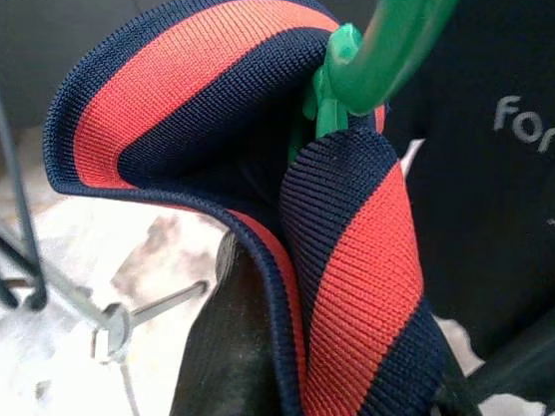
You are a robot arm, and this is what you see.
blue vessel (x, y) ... Blue vessel not found.
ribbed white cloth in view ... No.
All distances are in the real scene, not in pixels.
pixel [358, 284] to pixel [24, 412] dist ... 97.8 cm.
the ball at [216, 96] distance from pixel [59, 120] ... Not in this picture.
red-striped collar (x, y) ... [351, 268]
